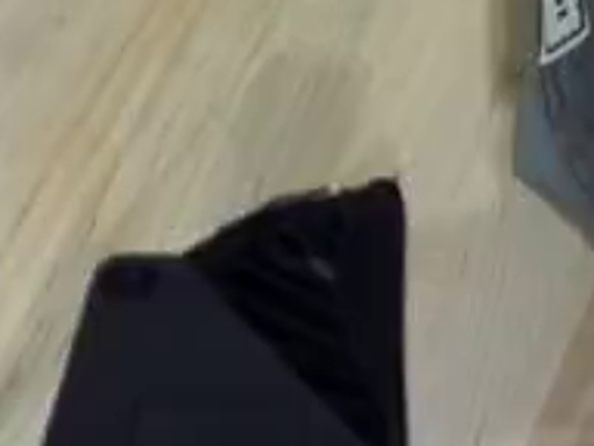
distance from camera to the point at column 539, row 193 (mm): 309
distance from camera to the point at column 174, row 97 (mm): 335
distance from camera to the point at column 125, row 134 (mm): 333
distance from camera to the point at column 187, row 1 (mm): 346
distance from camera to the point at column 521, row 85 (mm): 318
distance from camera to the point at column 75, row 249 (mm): 324
